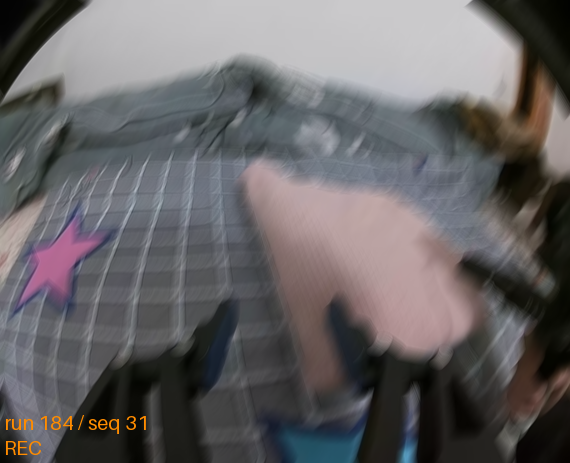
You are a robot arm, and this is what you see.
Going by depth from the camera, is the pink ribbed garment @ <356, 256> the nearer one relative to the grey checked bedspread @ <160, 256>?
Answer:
Yes.
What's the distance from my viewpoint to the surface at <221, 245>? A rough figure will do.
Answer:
Roughly 22 centimeters.
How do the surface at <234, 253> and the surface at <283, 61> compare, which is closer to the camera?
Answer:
The surface at <234, 253>.
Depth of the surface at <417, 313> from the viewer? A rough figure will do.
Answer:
Roughly 12 centimeters.
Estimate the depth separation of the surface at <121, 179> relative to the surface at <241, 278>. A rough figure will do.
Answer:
Roughly 7 centimeters.
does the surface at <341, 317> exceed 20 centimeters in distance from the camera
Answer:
No.
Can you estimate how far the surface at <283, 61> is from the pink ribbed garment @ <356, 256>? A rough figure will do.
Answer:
Roughly 78 centimeters.
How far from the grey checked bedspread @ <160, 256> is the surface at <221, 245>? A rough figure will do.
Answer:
Roughly 7 centimeters.
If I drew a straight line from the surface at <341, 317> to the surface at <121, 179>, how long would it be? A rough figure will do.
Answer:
Roughly 36 centimeters.
